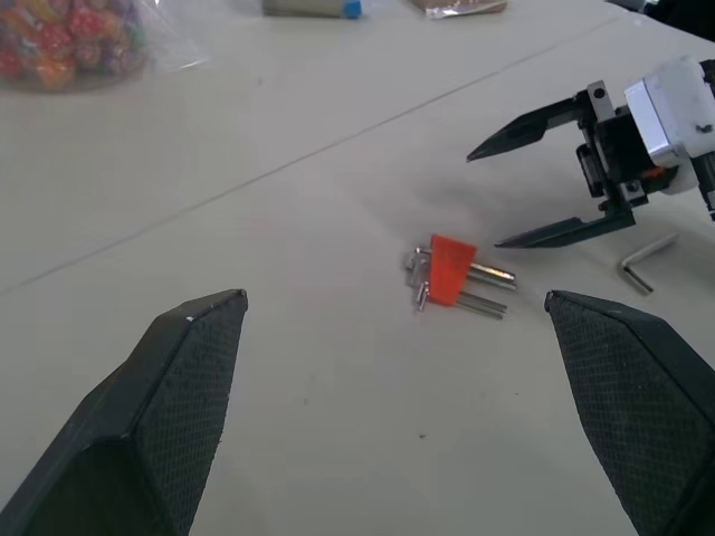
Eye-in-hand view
### How far away from the viewer does point x=509, y=271 sit?
0.277 m.

### camera to the loose hex key distance pls
Don't guess: give missing if it isn't shown.
0.298 m.

### Need the closer of point x=626, y=321 and point x=518, y=140 to the camera.
Point x=626, y=321.

